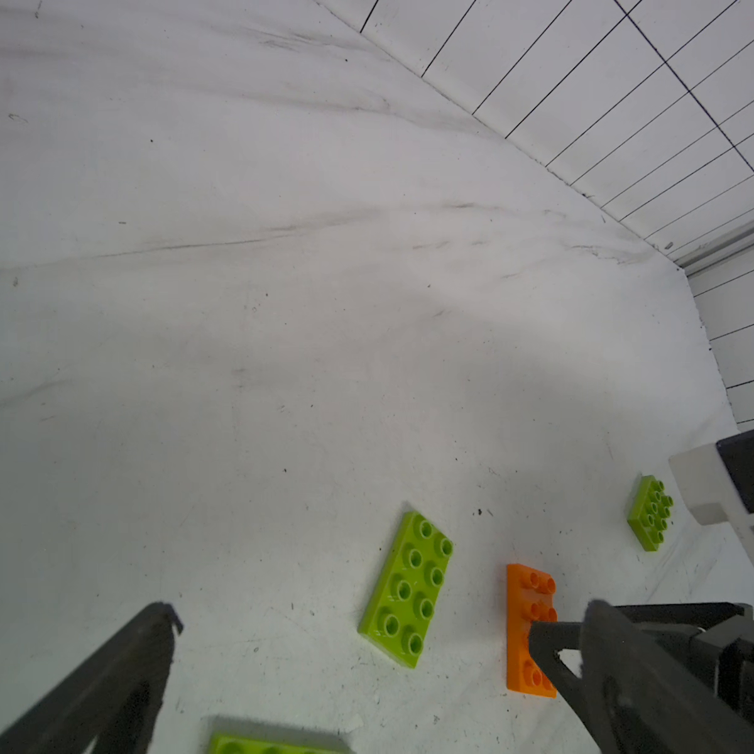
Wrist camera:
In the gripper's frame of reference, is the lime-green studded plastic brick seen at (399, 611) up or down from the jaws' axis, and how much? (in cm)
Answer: Down 10.3 centimetres
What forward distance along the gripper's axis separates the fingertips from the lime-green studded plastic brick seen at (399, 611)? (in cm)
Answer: ~7.6 centimetres
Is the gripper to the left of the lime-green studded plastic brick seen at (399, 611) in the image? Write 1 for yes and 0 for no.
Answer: 1
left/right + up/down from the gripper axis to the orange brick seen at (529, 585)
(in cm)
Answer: Right 10.7 centimetres; down 13.9 centimetres
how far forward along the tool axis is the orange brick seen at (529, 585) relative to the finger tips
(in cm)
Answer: ~11.9 centimetres
